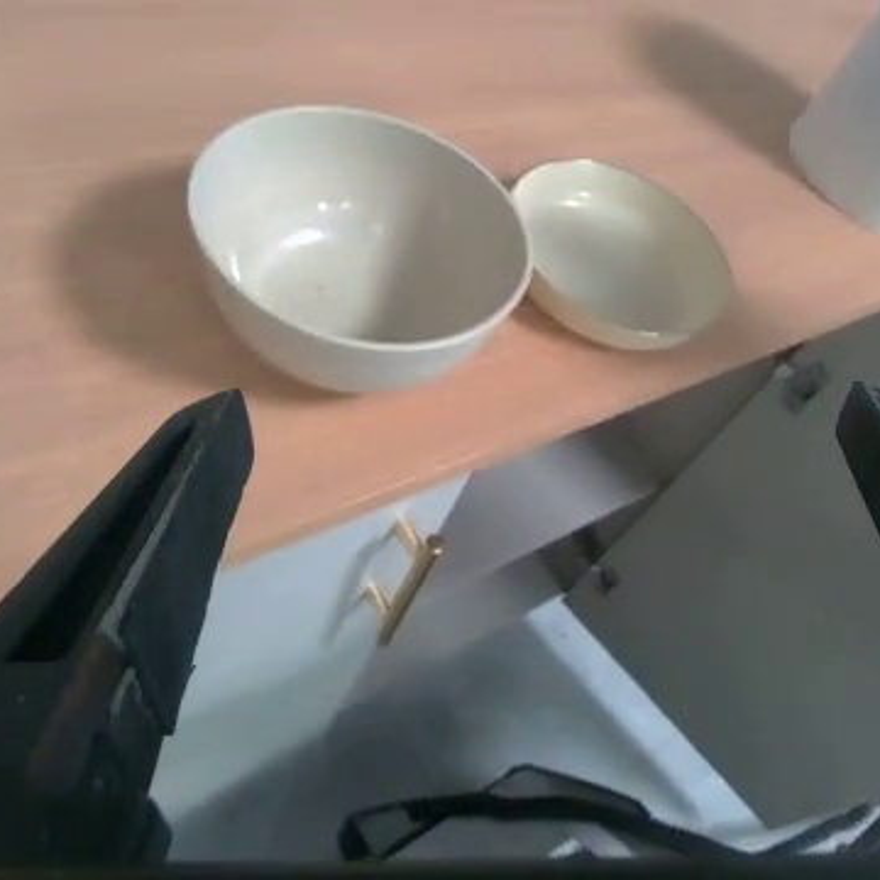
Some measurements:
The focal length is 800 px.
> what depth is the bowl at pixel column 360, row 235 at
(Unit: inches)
Around 15.7 inches.
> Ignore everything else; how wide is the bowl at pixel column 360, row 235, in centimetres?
Somewhere near 13.7 centimetres.
